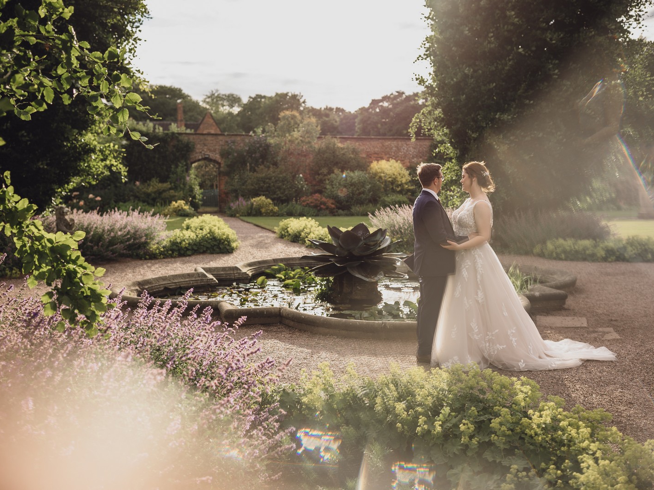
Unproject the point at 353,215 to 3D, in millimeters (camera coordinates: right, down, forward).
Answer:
(1122, -1277, 22125)

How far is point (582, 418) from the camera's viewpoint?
8.00 feet

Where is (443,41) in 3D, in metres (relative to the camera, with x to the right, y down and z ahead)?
(2.60, -4.54, 11.51)

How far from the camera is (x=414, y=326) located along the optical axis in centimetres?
490

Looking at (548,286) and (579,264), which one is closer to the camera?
(548,286)

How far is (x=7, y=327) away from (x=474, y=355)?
3.29 m

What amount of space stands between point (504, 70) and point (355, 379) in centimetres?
989

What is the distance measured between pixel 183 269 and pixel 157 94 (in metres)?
51.5

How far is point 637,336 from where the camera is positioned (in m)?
5.30

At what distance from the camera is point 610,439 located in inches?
87.9

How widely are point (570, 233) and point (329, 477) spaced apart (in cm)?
1048

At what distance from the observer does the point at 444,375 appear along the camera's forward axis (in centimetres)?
279

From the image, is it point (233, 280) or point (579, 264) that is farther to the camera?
point (579, 264)

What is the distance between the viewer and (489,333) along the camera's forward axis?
168 inches

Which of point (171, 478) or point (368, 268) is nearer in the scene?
point (171, 478)

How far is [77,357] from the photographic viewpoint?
7.60 ft

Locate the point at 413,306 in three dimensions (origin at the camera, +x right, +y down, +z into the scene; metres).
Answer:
(0.95, 0.68, 5.68)

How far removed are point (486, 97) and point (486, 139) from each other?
0.90 m

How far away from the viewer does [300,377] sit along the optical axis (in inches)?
138

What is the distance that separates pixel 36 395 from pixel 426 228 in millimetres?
3045

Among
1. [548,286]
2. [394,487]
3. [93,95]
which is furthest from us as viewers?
[548,286]

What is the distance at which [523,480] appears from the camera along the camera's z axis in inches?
82.6

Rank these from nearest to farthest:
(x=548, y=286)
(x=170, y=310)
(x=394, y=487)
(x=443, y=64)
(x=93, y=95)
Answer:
(x=93, y=95) → (x=394, y=487) → (x=170, y=310) → (x=548, y=286) → (x=443, y=64)
